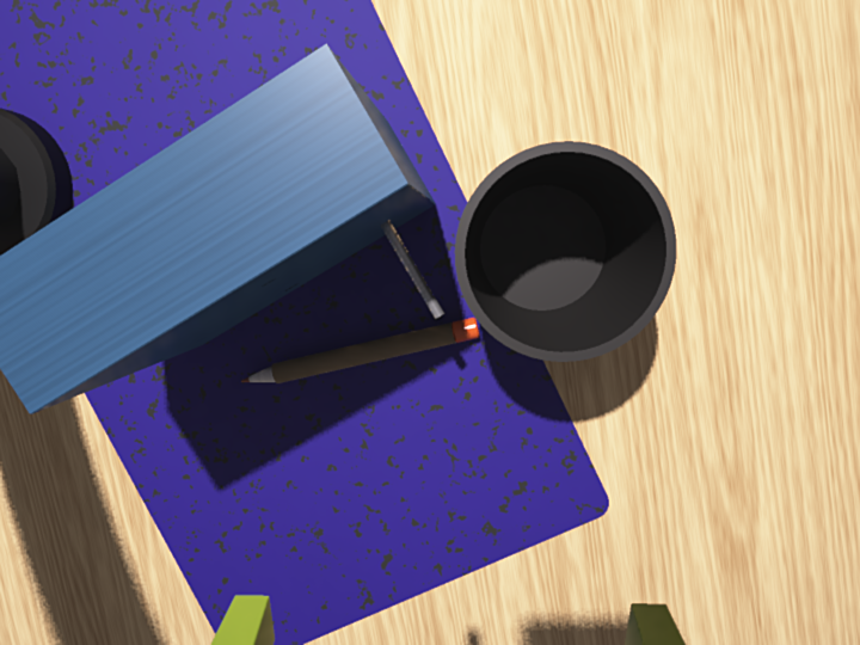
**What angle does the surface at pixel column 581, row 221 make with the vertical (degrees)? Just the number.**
90

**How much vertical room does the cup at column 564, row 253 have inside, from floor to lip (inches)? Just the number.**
3.9

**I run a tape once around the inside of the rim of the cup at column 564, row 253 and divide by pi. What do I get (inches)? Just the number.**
3.3

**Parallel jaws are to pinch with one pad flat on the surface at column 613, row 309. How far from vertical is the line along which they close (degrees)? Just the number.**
87

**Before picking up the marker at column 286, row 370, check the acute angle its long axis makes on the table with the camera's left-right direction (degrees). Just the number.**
14

